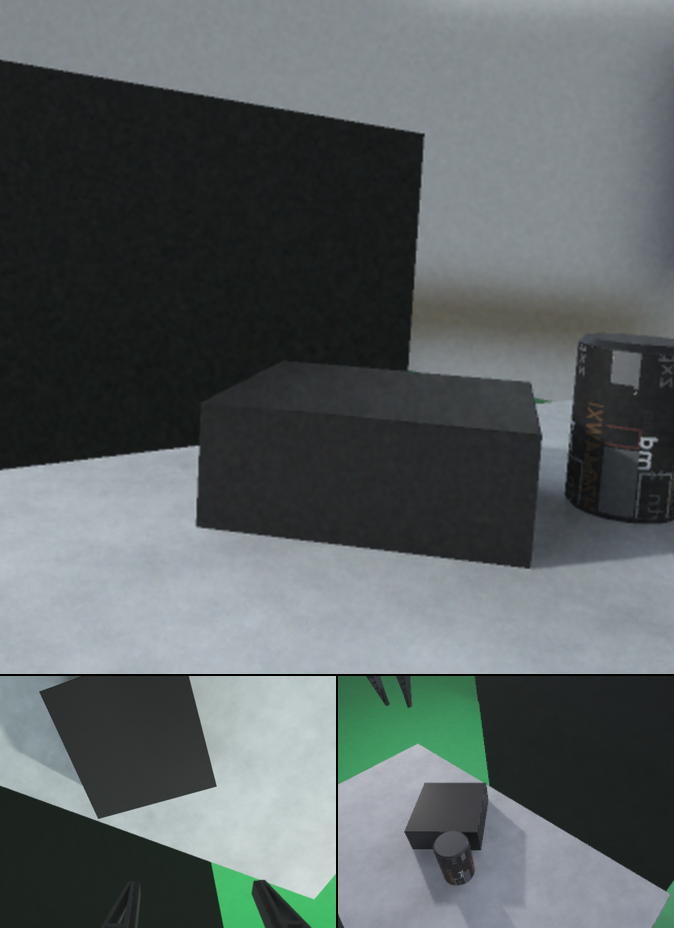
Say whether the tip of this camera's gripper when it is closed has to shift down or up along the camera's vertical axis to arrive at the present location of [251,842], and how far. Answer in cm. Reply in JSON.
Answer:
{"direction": "down", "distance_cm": 3.4}

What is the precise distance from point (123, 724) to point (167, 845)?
0.241 metres

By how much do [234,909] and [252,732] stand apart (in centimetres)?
151.5

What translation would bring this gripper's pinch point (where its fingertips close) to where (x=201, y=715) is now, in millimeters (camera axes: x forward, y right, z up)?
(281, 37, 165)

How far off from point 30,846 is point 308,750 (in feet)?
2.588

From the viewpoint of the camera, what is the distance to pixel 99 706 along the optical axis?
33.4cm

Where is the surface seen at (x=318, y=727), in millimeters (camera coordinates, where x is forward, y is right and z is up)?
(405, 222, 111)

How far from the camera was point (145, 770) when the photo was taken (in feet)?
1.200

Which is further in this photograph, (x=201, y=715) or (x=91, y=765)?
(x=201, y=715)

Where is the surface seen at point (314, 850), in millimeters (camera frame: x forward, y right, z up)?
(493, 264, -86)

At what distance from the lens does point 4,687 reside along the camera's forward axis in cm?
39.4

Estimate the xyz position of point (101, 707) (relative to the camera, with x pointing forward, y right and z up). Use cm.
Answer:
(33.4, -8.1, 11.5)

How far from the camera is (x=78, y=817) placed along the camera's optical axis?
1068mm

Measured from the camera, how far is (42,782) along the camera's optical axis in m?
0.452

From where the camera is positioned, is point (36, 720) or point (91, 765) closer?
point (91, 765)

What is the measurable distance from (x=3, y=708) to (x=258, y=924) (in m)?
1.803

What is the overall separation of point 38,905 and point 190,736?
58.6 cm

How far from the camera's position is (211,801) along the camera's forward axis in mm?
459

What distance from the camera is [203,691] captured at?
0.389 meters

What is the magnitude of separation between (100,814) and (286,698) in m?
0.313

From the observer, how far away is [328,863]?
505 millimetres

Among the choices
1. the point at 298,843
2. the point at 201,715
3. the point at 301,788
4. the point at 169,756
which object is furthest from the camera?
the point at 298,843

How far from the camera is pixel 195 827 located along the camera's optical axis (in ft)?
1.577

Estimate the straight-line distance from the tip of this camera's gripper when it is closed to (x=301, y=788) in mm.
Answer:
387

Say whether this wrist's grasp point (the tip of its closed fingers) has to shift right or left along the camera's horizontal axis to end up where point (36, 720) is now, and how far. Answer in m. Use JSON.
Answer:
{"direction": "left", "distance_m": 0.210}

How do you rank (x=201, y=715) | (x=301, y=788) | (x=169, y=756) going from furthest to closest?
(x=301, y=788)
(x=201, y=715)
(x=169, y=756)

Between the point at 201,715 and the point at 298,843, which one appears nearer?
the point at 201,715
